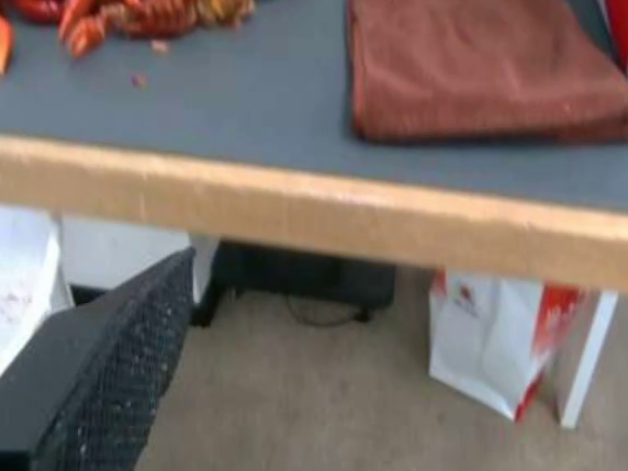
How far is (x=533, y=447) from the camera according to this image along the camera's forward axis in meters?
1.03

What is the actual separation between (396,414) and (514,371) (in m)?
0.25

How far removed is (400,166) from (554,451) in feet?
3.18

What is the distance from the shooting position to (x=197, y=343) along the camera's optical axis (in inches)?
49.22

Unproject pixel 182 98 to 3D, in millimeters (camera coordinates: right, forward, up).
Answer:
(-66, 282, 53)

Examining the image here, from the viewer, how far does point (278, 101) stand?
0.28 m

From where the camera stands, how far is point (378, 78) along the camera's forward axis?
251 millimetres

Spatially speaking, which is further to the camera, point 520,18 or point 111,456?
point 520,18

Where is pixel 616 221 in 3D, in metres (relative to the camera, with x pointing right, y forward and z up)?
(0.126, 0.209, 0.004)

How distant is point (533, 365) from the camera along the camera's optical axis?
3.365ft

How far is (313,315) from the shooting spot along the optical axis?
50.62 inches

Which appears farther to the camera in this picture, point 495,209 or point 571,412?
point 571,412

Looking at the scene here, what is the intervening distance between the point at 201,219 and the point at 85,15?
144 mm

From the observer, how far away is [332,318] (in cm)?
127.2

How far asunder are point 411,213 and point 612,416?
1.07 meters

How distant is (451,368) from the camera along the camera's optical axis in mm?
1126

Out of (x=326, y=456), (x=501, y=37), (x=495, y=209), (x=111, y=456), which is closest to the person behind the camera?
(x=111, y=456)

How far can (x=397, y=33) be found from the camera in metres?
0.28

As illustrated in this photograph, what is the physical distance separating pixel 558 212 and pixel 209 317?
1140 millimetres

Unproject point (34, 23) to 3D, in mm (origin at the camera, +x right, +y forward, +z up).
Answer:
(-172, 351, 99)

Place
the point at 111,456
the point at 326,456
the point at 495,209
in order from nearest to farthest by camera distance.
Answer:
the point at 111,456 < the point at 495,209 < the point at 326,456

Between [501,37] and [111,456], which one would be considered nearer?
[111,456]

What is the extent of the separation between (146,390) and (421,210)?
144mm
